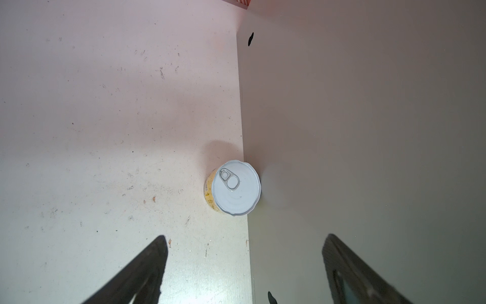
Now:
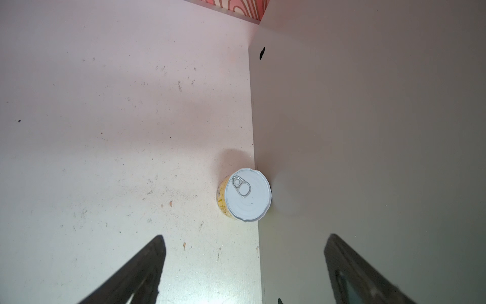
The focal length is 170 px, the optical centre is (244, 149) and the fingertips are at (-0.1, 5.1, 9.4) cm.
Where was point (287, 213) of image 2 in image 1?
[278, 208]
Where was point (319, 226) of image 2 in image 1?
[312, 224]
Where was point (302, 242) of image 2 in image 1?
[293, 236]
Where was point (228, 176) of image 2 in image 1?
[216, 169]
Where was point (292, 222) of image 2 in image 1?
[282, 215]
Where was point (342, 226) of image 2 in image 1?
[336, 225]
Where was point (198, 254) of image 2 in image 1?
[184, 250]
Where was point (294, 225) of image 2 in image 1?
[285, 218]
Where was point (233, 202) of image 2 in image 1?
[221, 196]
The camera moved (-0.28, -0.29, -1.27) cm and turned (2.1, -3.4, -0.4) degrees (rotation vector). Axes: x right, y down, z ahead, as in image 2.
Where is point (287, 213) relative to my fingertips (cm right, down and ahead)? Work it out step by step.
Same point in image 1: (278, 208)
Lens distortion: small
Corrected for the turn = (278, 208) rotated by (-2.1, 3.4, 0.4) degrees = (289, 216)
Disparity in y = 216 - 213 = 3 px, too small to triangulate
Estimated depth: about 22.8 cm
Right of the camera: about 5.8 cm
Down from the camera: about 8.1 cm
Offset = (right, down, depth) - fingertips = (5.8, 8.1, 22.8) - (-0.1, 5.1, 9.4) = (5.9, 3.0, 13.4) cm
Would closing now pinch that exact spot? no
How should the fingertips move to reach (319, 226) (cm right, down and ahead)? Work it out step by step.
Same point in image 1: (312, 224)
Lens distortion: small
Corrected for the turn = (312, 224) rotated by (-2.1, 3.4, 0.4) degrees = (325, 234)
Disparity in y = 234 - 226 = 8 px, too small to triangulate
Estimated depth: about 17.7 cm
Right of the camera: about 7.8 cm
Down from the camera: about 7.5 cm
Offset = (right, down, depth) - fingertips = (7.8, 7.5, 17.7) - (-0.1, 5.1, 9.4) = (7.9, 2.4, 8.3) cm
Would closing now pinch that exact spot? no
